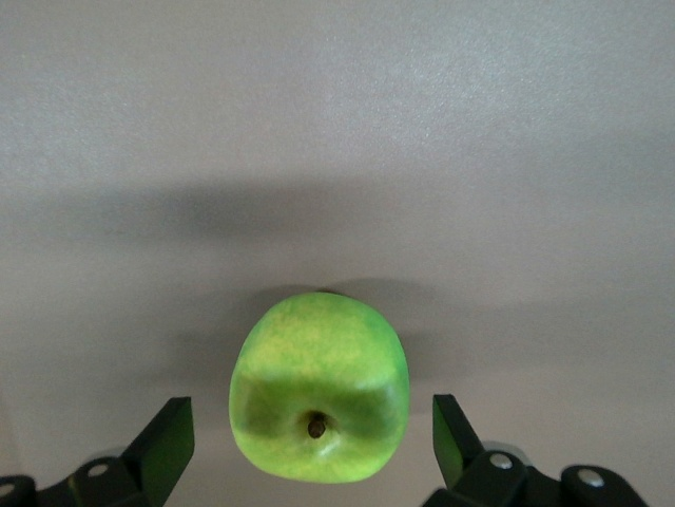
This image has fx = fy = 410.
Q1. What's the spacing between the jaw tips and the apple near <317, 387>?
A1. About 1.8 cm from the apple near <317, 387>.

